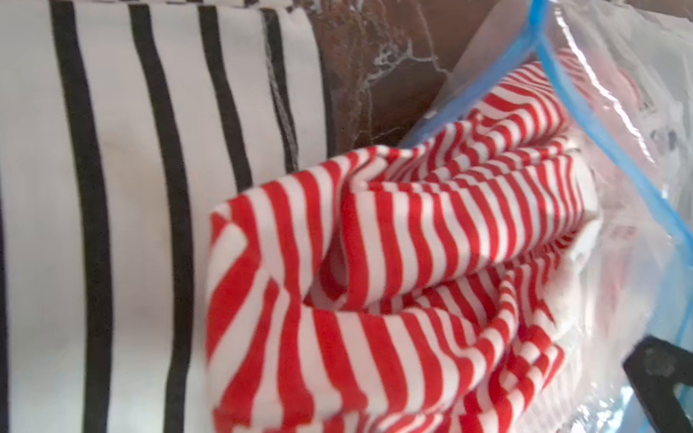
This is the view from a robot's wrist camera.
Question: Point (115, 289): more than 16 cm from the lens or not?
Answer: No

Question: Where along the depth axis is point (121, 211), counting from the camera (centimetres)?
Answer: Approx. 10.1 cm

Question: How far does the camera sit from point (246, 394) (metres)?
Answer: Approx. 0.081 m

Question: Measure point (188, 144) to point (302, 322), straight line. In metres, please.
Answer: Approx. 0.054 m

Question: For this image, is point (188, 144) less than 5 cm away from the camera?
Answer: No

